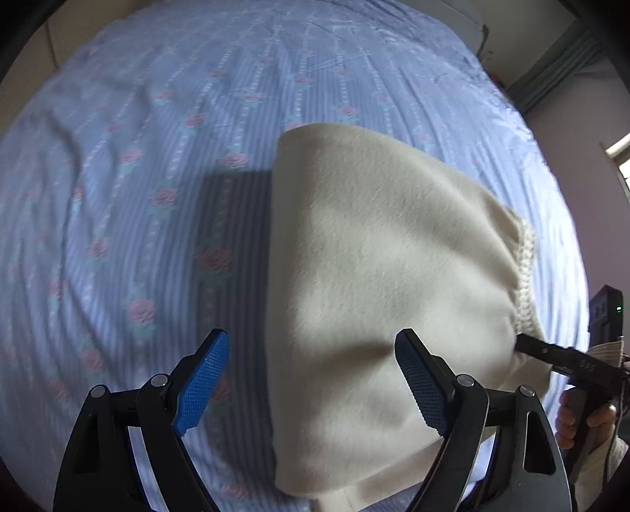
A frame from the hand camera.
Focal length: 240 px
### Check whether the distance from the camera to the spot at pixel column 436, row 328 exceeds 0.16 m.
No

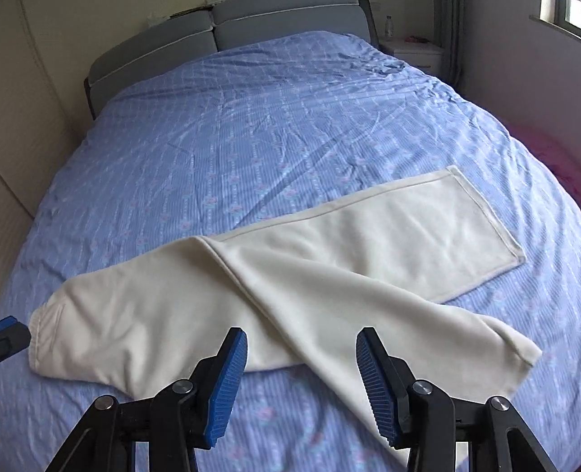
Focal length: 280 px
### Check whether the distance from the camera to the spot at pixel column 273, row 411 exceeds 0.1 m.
Yes

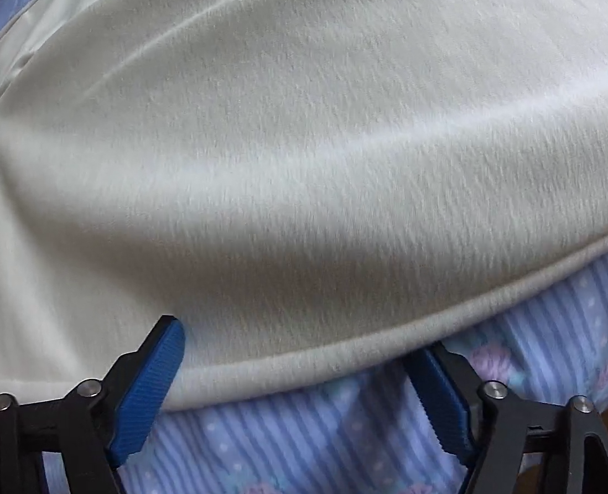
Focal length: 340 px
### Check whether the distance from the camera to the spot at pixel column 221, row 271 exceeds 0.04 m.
Yes

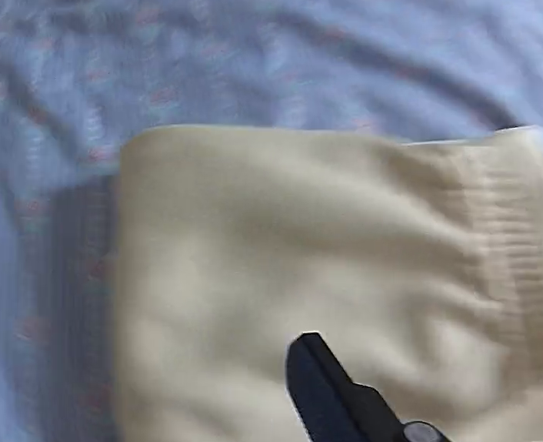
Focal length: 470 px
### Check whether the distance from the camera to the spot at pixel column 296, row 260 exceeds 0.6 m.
No

